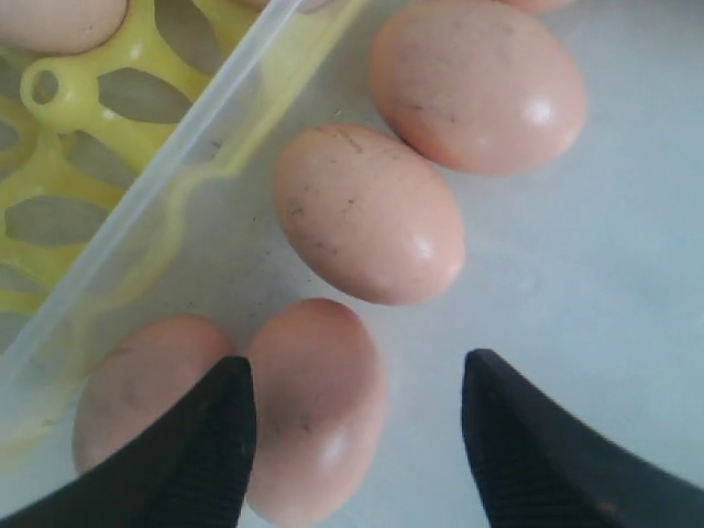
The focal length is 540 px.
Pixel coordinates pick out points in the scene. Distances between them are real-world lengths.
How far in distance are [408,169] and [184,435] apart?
0.077 m

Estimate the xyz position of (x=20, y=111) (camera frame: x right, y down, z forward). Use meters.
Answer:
(-0.110, -0.043, 0.182)

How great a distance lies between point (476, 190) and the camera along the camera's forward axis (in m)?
0.172

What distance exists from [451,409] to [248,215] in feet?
0.301

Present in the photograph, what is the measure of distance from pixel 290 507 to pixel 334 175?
0.080 meters

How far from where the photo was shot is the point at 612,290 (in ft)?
0.535

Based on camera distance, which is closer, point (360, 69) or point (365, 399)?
point (365, 399)

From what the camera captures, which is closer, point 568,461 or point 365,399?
point 568,461

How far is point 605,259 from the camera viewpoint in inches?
6.45

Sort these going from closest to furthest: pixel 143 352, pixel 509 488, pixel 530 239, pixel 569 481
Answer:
pixel 569 481 → pixel 509 488 → pixel 143 352 → pixel 530 239

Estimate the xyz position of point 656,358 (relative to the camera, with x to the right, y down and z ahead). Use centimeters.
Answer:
(8.9, 3.4, 16.0)

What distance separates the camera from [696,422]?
0.158m

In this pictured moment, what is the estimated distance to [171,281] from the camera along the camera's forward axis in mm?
185

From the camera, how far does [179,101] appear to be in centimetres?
18.0

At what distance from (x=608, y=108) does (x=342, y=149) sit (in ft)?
0.288

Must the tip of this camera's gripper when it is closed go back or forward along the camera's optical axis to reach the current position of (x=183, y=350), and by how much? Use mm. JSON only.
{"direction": "forward", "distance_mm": 29}

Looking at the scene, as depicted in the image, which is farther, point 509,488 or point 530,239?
point 530,239

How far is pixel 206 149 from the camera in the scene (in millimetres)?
145

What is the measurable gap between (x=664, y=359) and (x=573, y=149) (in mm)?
67

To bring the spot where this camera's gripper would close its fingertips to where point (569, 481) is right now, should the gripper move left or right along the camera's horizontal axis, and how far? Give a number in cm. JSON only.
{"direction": "right", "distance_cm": 2.6}

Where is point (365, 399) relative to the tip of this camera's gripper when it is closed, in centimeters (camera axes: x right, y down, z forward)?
(0.2, 0.5, 1.5)

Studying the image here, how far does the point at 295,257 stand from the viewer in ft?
0.593

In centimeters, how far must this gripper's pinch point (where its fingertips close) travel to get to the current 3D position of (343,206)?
4.3

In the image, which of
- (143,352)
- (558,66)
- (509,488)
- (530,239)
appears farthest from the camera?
(530,239)

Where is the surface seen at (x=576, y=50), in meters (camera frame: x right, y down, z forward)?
(0.069, -0.059, 0.168)

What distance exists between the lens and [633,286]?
162 millimetres

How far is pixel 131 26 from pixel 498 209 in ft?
0.403
